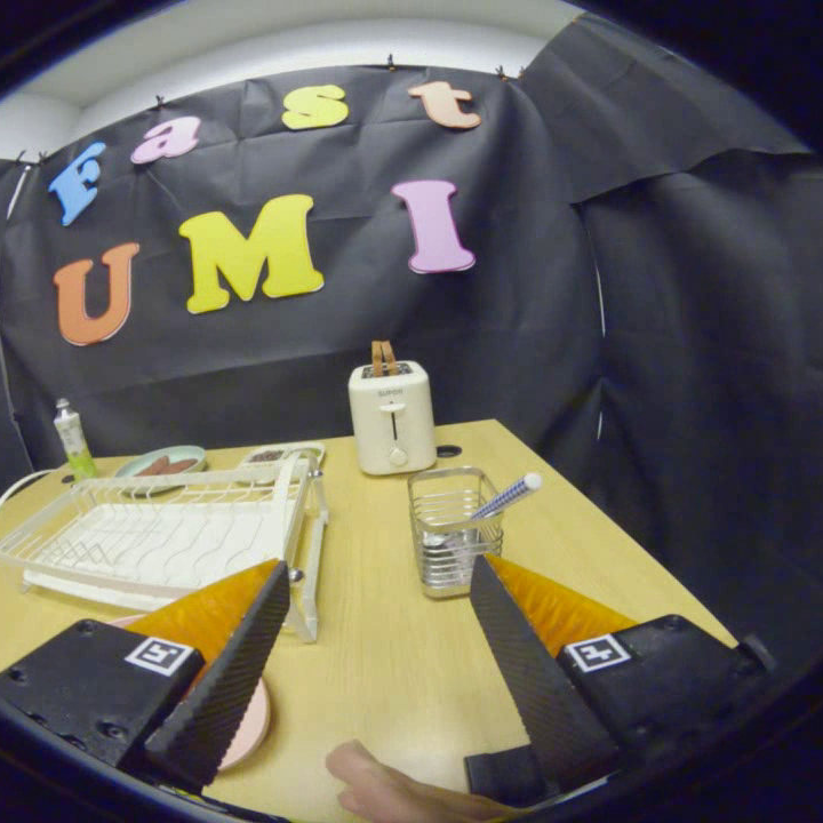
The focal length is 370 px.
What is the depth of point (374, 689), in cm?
18.9
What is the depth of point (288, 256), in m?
0.757
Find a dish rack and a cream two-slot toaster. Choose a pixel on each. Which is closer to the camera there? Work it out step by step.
Dish rack: at (135, 538), depth ~ 37.8 cm
Cream two-slot toaster: at (389, 396), depth ~ 53.2 cm
Comparison: 37.8 < 53.2
Closer to the camera: dish rack
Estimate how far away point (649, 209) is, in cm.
48.8
